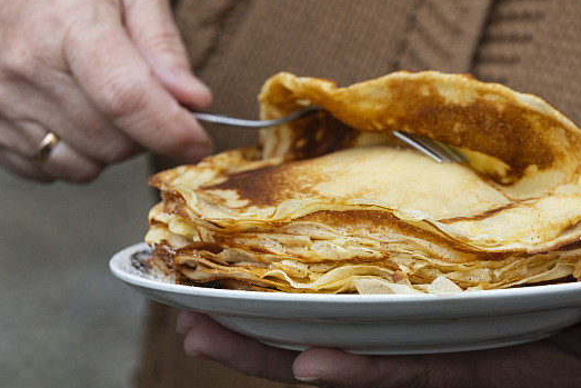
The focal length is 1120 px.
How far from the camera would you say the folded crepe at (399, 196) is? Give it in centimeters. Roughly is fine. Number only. 45
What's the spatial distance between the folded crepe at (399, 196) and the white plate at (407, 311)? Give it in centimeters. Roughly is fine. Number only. 7
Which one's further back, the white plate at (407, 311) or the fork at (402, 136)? fork
